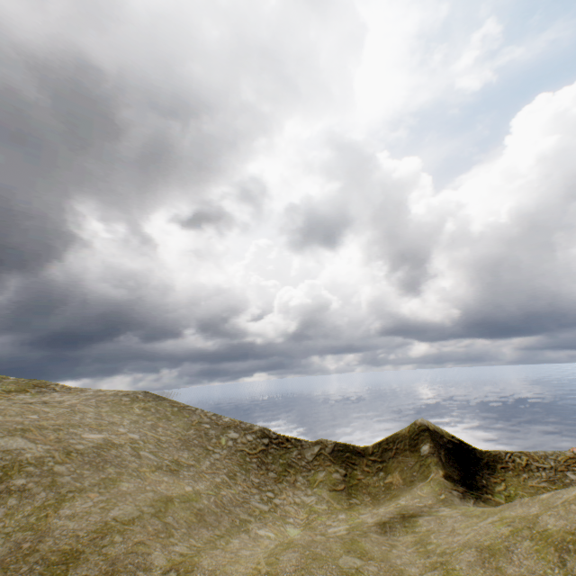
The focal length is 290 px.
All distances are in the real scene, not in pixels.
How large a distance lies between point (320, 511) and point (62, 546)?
16485 millimetres

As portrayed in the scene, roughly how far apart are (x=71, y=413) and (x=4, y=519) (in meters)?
13.1

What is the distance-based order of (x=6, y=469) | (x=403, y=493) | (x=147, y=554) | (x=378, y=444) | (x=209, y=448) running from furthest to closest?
(x=378, y=444)
(x=209, y=448)
(x=403, y=493)
(x=6, y=469)
(x=147, y=554)

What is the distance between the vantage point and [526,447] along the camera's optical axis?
234 feet

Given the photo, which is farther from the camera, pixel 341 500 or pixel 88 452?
pixel 341 500

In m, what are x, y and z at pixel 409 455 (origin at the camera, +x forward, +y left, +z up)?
(25.66, -10.86, -14.95)

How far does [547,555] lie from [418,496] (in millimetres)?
14144

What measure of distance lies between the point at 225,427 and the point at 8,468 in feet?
61.5

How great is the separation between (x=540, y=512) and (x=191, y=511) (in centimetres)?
1503

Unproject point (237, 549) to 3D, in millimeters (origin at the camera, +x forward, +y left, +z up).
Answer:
(12281, 2168, -11149)

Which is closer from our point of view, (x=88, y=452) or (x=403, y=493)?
(x=88, y=452)

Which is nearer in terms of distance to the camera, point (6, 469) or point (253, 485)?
point (6, 469)

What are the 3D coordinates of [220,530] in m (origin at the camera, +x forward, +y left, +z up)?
(14.29, 3.33, -12.03)

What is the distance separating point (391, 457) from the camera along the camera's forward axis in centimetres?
2642

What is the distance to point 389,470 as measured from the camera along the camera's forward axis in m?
25.3

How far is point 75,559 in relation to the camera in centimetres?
957

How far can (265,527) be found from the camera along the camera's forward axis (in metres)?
16.6

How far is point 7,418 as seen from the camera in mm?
17766

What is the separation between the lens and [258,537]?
14602mm

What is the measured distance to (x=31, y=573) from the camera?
8836 mm

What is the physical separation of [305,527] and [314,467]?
8.83m

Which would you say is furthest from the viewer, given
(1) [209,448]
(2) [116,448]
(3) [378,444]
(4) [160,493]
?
(3) [378,444]

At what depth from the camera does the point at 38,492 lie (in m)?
12.4
